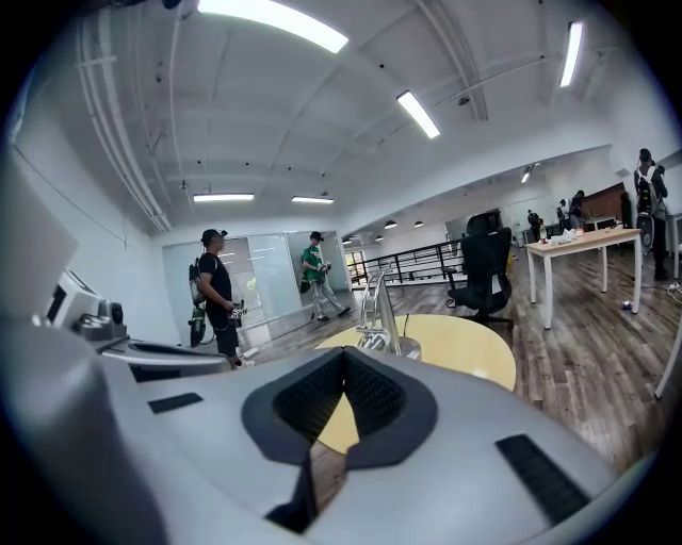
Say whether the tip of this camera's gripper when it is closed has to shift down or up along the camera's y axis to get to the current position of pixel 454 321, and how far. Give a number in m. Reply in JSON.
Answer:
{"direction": "down", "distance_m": 0.141}

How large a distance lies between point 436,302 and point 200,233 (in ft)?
17.767

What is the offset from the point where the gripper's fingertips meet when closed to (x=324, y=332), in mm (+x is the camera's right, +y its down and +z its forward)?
(-266, 1016, 2429)

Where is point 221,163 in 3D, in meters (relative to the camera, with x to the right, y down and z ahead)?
(-2.638, -2.309, 2.673)

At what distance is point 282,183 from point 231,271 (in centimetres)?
275.2

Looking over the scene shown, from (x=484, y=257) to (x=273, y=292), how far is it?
4503 millimetres

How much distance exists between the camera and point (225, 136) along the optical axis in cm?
210.1

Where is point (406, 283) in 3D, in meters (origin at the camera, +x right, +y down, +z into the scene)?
(1.913, 0.457, 4.483)

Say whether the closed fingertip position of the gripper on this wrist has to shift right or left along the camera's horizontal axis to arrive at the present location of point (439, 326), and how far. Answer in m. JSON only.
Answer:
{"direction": "right", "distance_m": 0.356}

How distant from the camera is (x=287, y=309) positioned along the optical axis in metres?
4.429

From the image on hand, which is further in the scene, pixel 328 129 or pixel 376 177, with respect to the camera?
pixel 376 177

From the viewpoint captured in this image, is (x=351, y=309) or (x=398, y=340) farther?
(x=351, y=309)

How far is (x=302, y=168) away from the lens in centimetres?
382.2

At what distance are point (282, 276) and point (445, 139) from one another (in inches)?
215.35

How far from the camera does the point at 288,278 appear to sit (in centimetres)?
458.0

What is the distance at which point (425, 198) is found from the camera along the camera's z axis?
3.481 metres

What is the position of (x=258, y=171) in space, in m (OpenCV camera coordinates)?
(-2.007, -2.343, 3.316)

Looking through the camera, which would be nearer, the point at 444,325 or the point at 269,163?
the point at 444,325

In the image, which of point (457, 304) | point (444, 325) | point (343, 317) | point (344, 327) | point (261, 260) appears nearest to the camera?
point (444, 325)

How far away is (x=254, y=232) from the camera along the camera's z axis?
411.2 centimetres

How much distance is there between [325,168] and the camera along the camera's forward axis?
4.052m

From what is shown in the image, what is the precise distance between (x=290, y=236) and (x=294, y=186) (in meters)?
1.512

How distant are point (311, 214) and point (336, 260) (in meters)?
1.876

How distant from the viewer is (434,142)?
289.1 cm

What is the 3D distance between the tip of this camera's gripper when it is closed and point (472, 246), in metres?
1.447

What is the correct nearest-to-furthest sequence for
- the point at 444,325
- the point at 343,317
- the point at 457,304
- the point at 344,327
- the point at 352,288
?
the point at 444,325
the point at 457,304
the point at 344,327
the point at 343,317
the point at 352,288

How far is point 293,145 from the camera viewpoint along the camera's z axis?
2.929 meters
